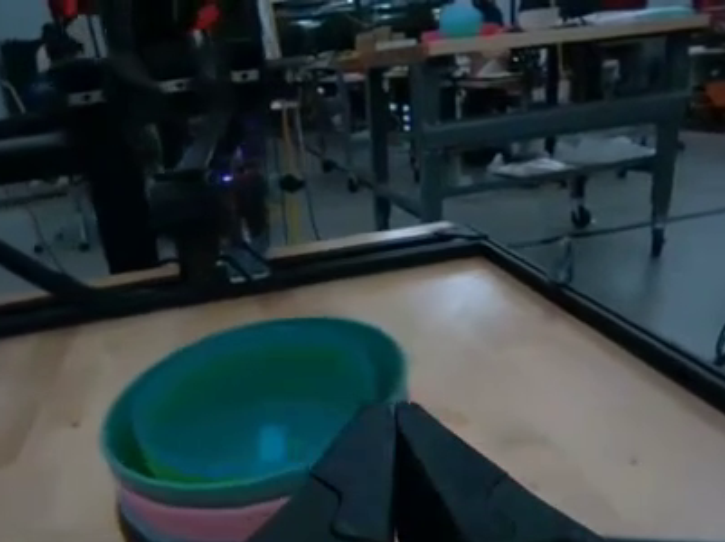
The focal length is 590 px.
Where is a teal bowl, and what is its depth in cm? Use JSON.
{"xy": [225, 421], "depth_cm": 31.7}
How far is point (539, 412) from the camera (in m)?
0.436
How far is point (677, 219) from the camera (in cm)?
321.2
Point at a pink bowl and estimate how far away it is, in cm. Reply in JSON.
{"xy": [192, 524], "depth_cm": 23.1}
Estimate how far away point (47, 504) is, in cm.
39.7
